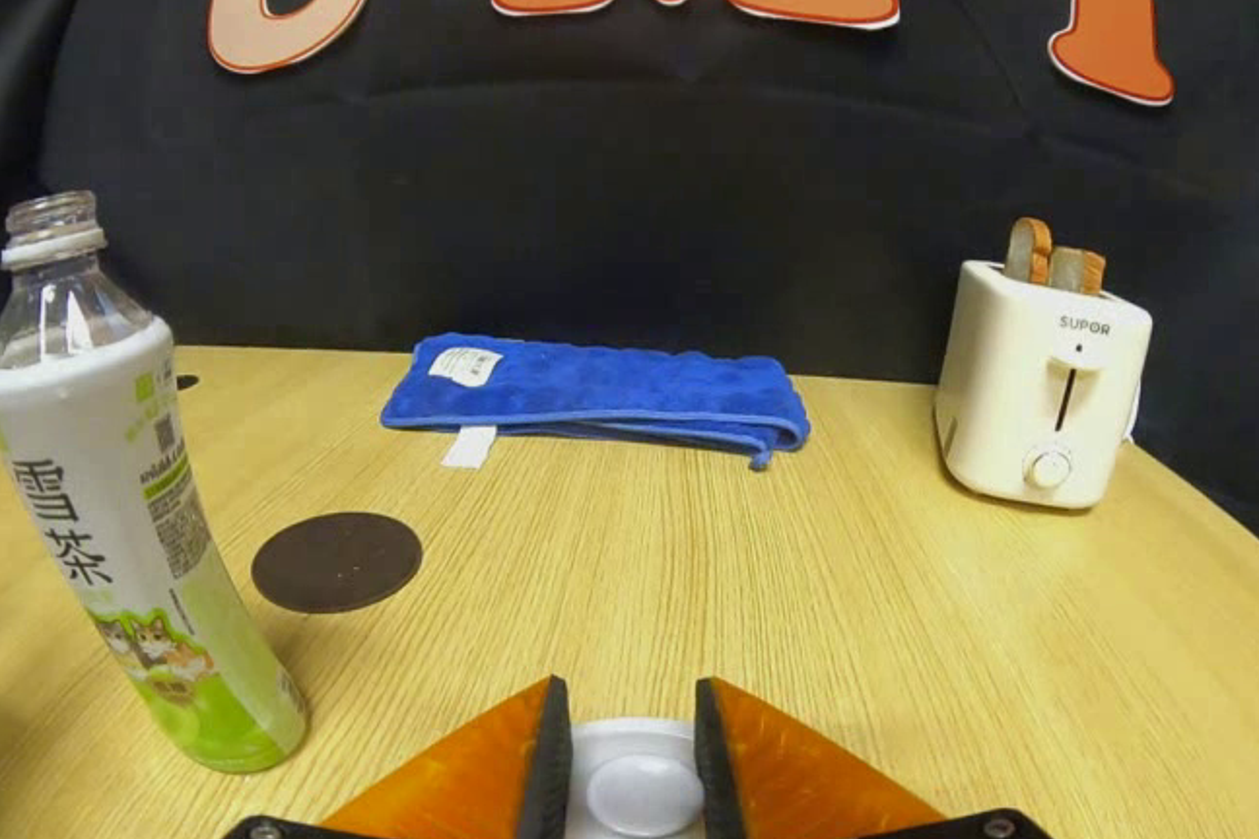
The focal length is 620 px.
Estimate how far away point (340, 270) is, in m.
0.662
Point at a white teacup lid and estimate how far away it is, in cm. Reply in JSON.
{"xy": [644, 797], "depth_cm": 10.7}
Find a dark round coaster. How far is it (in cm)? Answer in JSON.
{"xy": [337, 562], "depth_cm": 31.5}
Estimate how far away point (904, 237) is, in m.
0.555
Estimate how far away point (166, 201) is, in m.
0.566
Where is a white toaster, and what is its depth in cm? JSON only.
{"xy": [1046, 381], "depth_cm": 35.0}
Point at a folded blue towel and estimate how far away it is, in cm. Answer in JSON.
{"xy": [597, 395], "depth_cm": 52.5}
